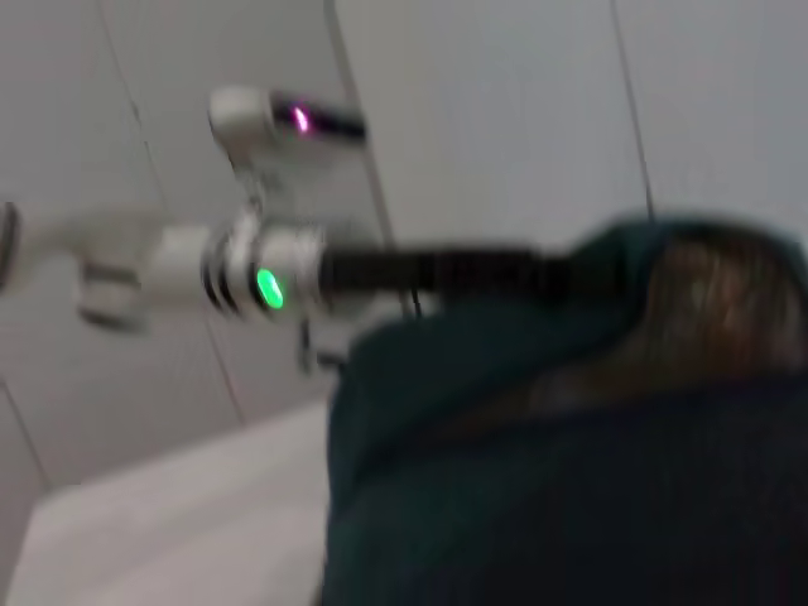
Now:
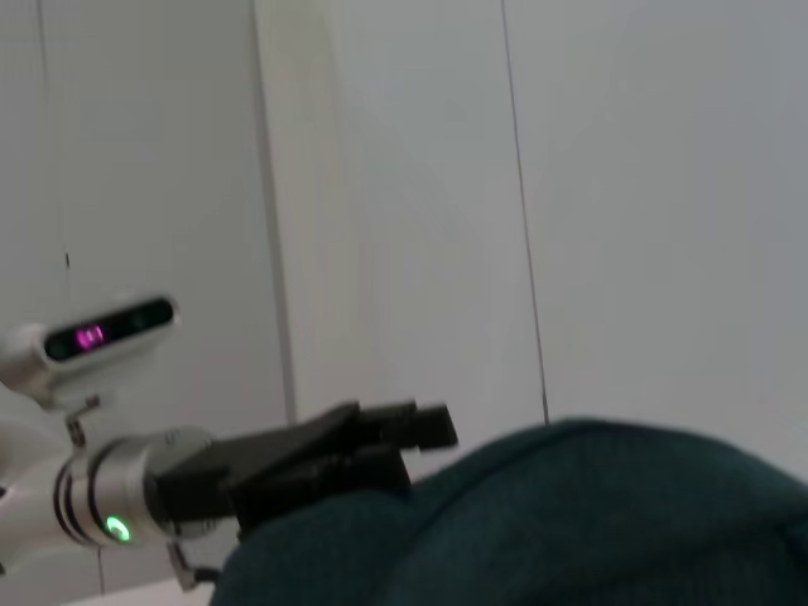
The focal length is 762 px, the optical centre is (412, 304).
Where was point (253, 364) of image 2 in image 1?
[341, 209]
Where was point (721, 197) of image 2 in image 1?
out of view
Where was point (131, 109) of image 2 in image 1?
out of view
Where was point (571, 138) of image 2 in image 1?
out of view
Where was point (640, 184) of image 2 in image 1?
out of view
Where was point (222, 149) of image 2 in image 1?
out of view
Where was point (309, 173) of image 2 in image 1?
out of view
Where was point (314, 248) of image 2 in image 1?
[383, 74]
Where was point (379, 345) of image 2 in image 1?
[464, 178]
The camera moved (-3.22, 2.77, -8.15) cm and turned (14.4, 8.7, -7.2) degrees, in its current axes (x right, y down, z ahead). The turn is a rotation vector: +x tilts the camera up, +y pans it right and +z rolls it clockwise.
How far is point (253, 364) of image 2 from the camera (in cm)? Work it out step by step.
In image 1: (341, 209)
Lens distortion: small
Corrected for the turn = (341, 209) rotated by (-14.4, -8.7, 7.2) degrees = (222, 386)
Disparity in x = 222 - 253 = -31 px
Pixels from centre = 222 - 412 = -190 px
Depth = (focal length · move right - pixels from centre · move ahead) / disparity = (762 · (-3.22) - (-190) · (-8.15)) / (-31) = (-2453.64 - 1548.5) / (-31) = -4002.14 / (-31) = 129.1 cm
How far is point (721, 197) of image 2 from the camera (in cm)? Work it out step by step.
In image 1: out of view, so can't triangulate
Depth by eye ≈ 55.0 cm
